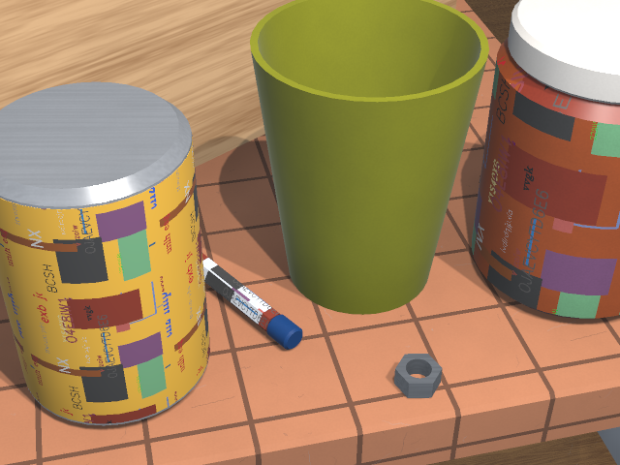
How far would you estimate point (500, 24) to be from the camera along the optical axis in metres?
2.170

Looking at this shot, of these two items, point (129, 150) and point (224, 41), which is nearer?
point (129, 150)

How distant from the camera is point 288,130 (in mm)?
359

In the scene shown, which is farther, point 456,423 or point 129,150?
point 456,423

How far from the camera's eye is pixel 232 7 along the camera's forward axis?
467mm

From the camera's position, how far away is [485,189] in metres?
0.409

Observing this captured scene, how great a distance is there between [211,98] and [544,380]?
0.708 ft

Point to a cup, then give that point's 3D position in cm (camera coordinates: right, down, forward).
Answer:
(365,150), at (2.0, -3.0, 35.0)

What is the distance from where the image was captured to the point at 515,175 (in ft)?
1.255

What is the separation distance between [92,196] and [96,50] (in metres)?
0.145

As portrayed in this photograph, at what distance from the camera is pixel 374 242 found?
384mm

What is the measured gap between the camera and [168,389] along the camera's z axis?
362mm

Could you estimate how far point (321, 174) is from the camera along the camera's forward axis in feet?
1.193

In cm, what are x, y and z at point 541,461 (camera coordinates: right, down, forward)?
(29.1, 28.8, 121.9)

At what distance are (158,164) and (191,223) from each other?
0.109 ft

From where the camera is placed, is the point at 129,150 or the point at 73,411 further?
the point at 73,411

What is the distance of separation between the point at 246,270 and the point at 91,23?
5.00 inches

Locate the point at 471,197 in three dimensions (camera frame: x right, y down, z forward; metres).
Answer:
(0.080, -0.018, 0.482)
